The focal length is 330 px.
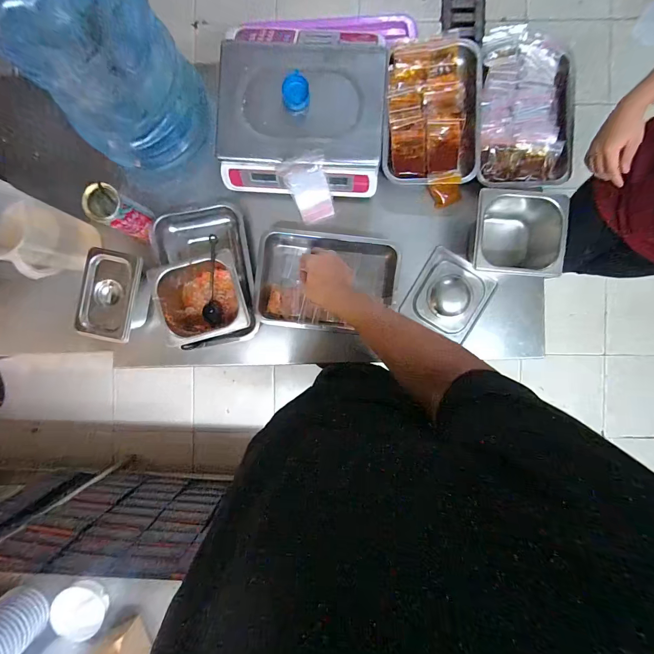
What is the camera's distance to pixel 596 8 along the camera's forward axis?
5.212 feet

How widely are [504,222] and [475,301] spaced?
18.6cm

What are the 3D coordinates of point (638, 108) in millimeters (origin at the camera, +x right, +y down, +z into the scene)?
(585, -409, 614)

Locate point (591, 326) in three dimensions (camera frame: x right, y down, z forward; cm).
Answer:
(129.9, -0.1, 160.9)

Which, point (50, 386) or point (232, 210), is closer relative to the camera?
point (232, 210)

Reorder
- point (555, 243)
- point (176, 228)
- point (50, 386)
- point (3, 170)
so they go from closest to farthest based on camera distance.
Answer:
point (555, 243) → point (176, 228) → point (3, 170) → point (50, 386)

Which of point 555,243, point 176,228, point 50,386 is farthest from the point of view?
point 50,386

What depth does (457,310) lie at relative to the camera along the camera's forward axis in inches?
29.01

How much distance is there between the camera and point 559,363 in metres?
1.802

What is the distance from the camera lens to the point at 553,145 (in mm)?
691

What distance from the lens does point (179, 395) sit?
159.9cm

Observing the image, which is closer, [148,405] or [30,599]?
[30,599]

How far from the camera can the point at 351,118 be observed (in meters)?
0.644

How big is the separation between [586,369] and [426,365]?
1.709m

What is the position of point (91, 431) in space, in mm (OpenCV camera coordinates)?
(-1156, 515, 1608)

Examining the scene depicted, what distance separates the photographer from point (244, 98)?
0.641m

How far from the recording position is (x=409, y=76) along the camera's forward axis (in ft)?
2.292

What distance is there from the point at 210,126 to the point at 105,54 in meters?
0.228

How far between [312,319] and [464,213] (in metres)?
0.419

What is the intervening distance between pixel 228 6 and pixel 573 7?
1703 millimetres

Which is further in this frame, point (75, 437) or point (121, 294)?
point (75, 437)

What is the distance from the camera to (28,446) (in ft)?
4.893

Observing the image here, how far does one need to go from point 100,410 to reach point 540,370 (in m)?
2.396
